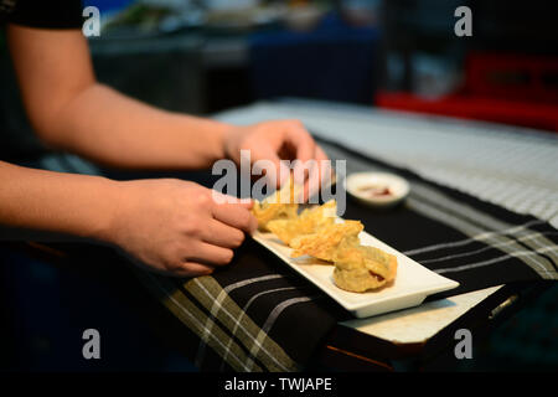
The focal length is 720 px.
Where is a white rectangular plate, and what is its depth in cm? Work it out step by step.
Location: (371, 300)
Edges: (252, 236), (458, 285)
Size in pixels = sqrt((458 - 252)^2 + (285 - 236)^2) = 212 px
Physical size: about 16.7 cm
Depth = focal length * physical size / size in pixels = 720 * 16.7 / 212 = 56.7 cm
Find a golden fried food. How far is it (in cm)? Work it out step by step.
Location: (325, 240)
Edges: (292, 253), (362, 226)
Size in pixels = sqrt((362 - 292)^2 + (253 - 226)^2) = 75 px
Physical size: about 6.4 cm
Depth = focal length * physical size / size in pixels = 720 * 6.4 / 75 = 61.4 cm
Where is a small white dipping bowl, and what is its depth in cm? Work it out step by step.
Location: (377, 189)
Edges: (345, 185), (408, 191)
Size in pixels = sqrt((408 - 345)^2 + (191 - 185)^2) = 63 px
Physical size: about 6.7 cm
Depth = focal length * physical size / size in pixels = 720 * 6.7 / 63 = 76.6 cm
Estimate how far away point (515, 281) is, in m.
0.60
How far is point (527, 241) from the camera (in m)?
0.66
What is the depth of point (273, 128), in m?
0.76
